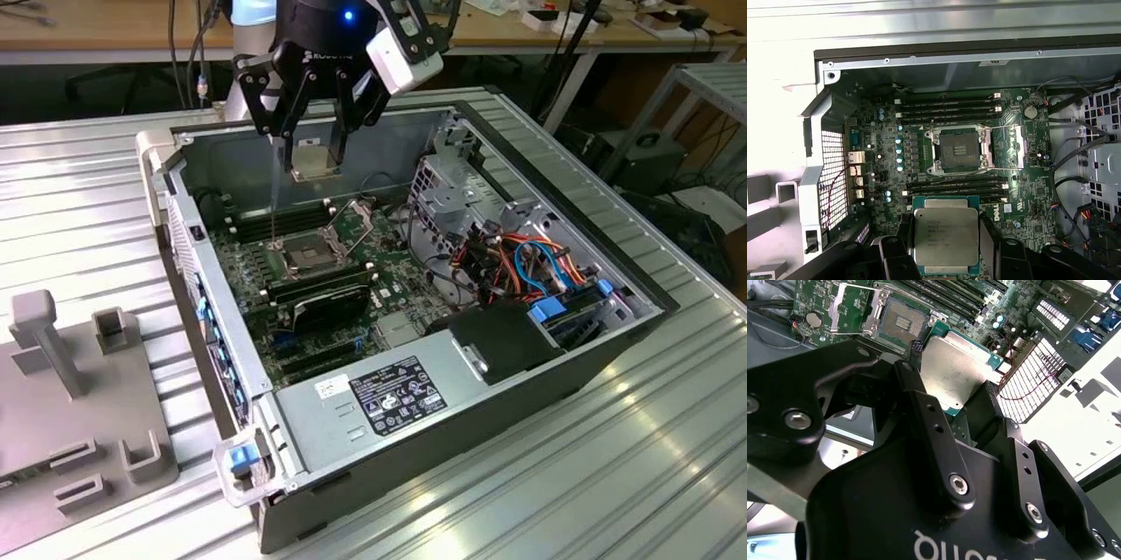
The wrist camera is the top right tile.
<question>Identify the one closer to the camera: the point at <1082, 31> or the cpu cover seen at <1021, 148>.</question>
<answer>the cpu cover seen at <1021, 148></answer>
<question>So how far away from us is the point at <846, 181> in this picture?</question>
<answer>315 mm</answer>
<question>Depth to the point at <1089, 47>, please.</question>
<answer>209 mm</answer>
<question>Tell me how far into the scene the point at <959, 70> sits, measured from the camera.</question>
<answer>258 mm</answer>
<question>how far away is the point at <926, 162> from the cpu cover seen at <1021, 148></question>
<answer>137 mm</answer>
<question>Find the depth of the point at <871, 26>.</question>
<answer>378 mm</answer>
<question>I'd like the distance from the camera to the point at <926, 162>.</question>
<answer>353 mm</answer>
